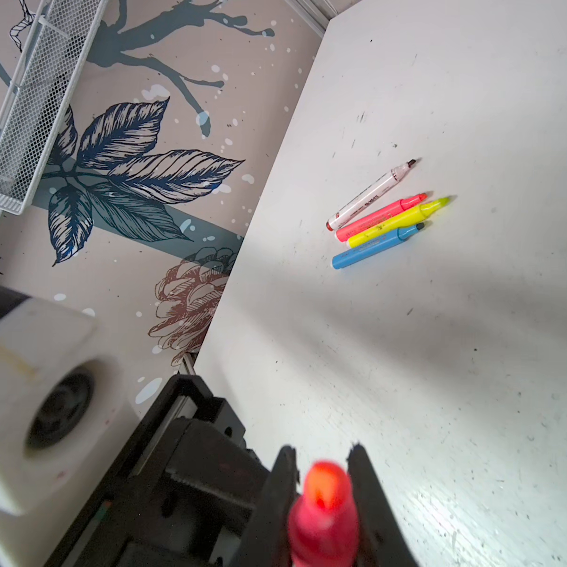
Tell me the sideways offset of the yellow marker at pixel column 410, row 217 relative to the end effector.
9.0 cm right

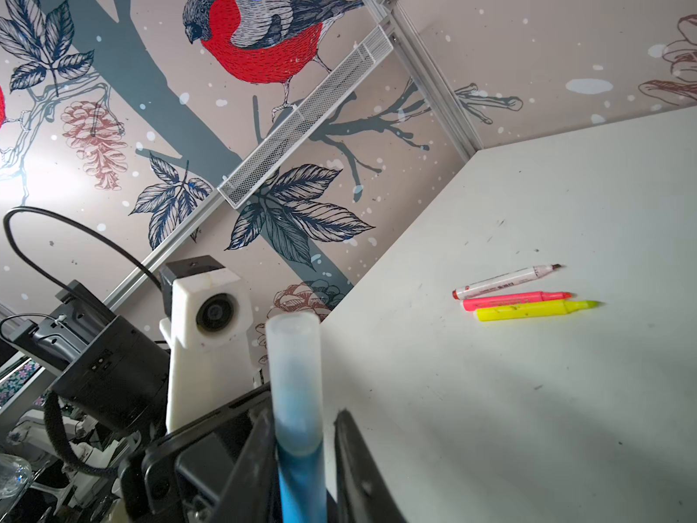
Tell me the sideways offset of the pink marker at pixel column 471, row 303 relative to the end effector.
23.2 cm right

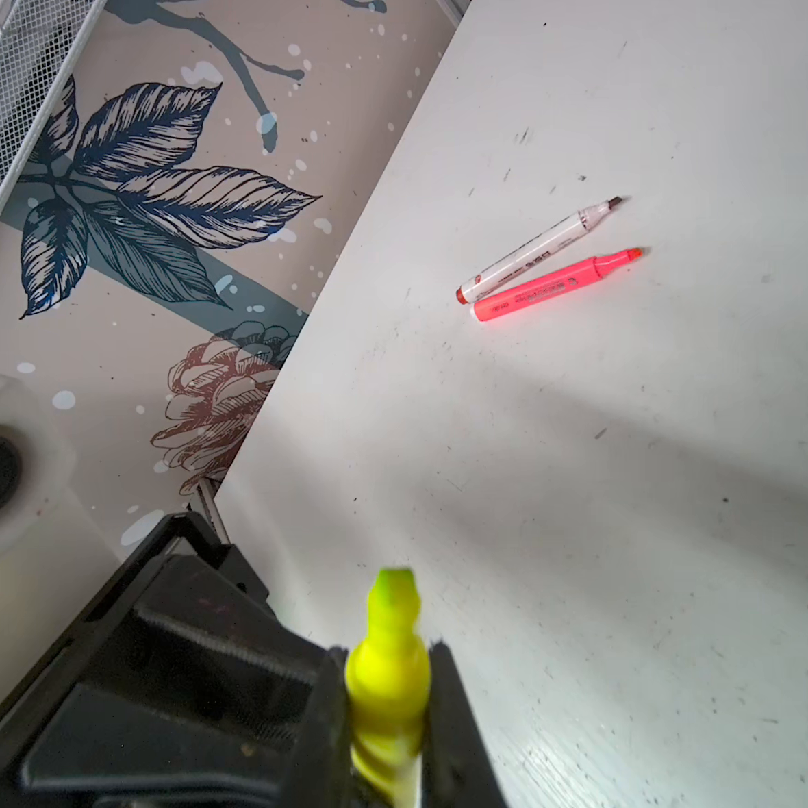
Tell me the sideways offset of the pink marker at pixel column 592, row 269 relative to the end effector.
13.5 cm right

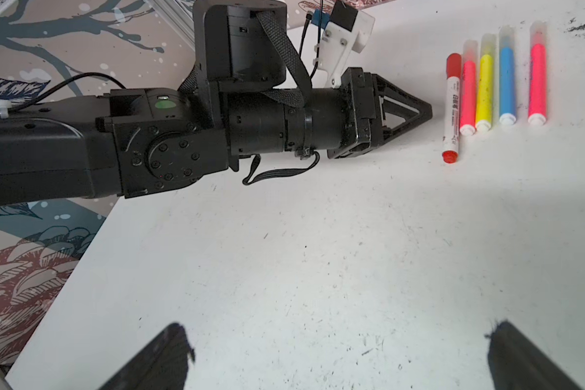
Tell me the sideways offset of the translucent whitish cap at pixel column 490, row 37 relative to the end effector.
19.1 cm right

